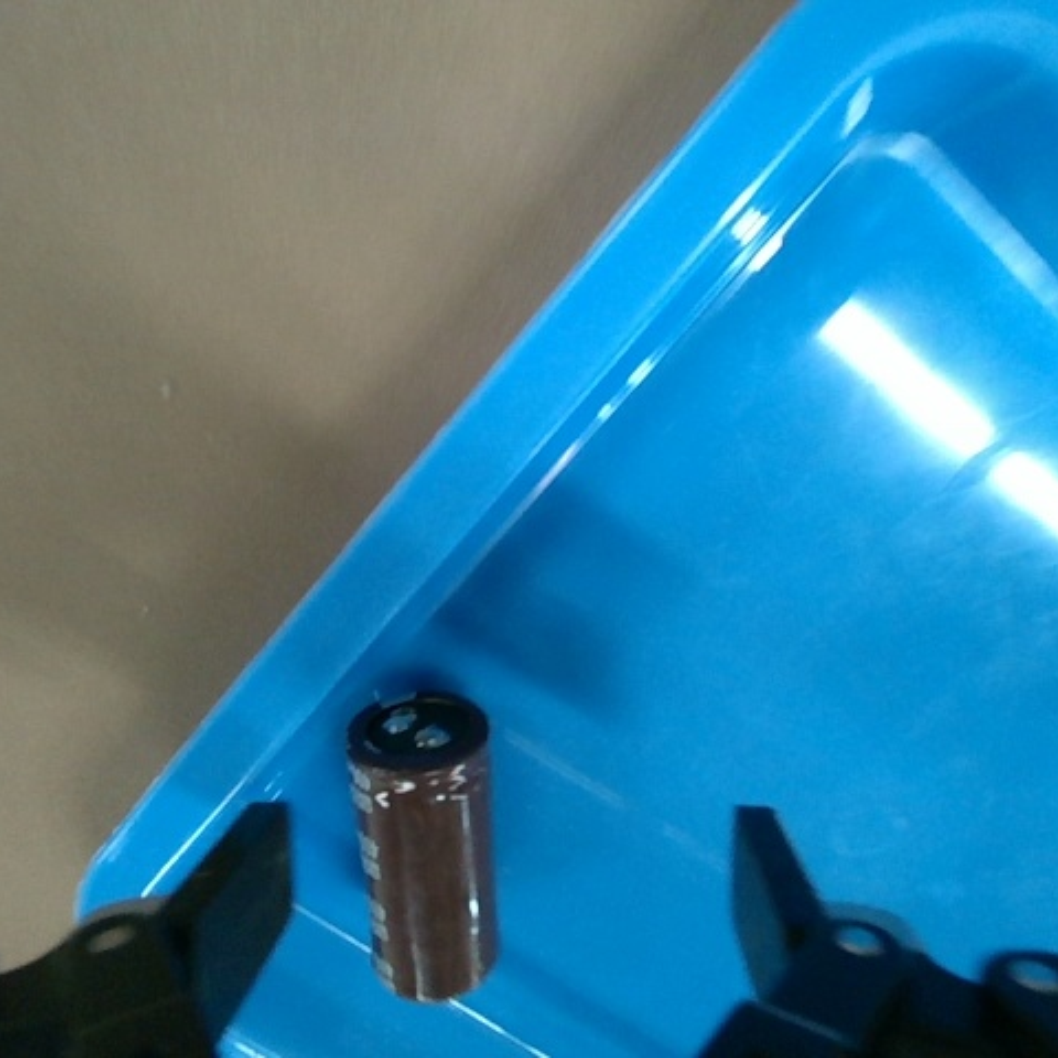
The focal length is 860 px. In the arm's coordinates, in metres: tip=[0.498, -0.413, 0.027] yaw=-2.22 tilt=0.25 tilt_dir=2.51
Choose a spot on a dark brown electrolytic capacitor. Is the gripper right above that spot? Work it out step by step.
Dark brown electrolytic capacitor: pixel (422, 847)
Spot straight below the gripper: (518, 765)
Offset right in the image ≈ -0.018 m
Offset up in the image ≈ 0.000 m
Image right, in the arm's axes = (cos(yaw), sin(yaw)) = (cos(-2.22), sin(-2.22)) = (-0.605, -0.797)
Image up, in the arm's axes = (-sin(yaw), cos(yaw)) = (0.797, -0.605)
Move = offset right * image right + offset up * image up = -0.018 * (-0.605, -0.797) + 0.000 * (0.797, -0.605) = (0.011, 0.014) m
Goal = tip + move = (0.498, -0.413) + (0.011, 0.014) = (0.509, -0.399) m
Length of the move = sqrt(0.011^2 + 0.014^2) = 0.018 m
Lined up (within 0.02 m)? 0.018 < 0.02, so yes
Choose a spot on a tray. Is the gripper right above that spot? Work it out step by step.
Tray: pixel (911, 574)
Spot straight below the gripper: (518, 765)
Offset right in the image ≈ 0.083 m
Offset up in the image ≈ 0.046 m
Image right, in the arm's axes = (cos(yaw), sin(yaw)) = (cos(-2.22), sin(-2.22)) = (-0.605, -0.797)
Image up, in the arm's axes = (-sin(yaw), cos(yaw)) = (0.797, -0.605)
Move = offset right * image right + offset up * image up = 0.083 * (-0.605, -0.797) + 0.046 * (0.797, -0.605) = (-0.014, -0.094) m
Goal = tip + move = (0.498, -0.413) + (-0.014, -0.094) = (0.484, -0.507) m
Length of the move = sqrt((-0.014)^2 + (-0.094)^2) = 0.095 m
Lined up (within 0.02 m)? 0.095 >= 0.02, so no
